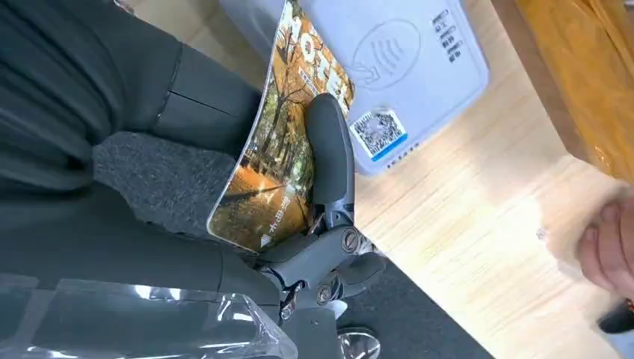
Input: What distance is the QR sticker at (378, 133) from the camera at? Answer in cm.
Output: 16.1
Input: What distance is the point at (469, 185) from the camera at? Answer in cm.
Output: 22.5
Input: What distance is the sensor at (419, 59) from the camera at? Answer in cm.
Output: 14.9
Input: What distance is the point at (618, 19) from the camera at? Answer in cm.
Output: 11.9
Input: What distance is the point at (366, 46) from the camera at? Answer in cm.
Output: 14.2
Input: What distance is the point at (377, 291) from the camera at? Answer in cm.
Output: 132.4
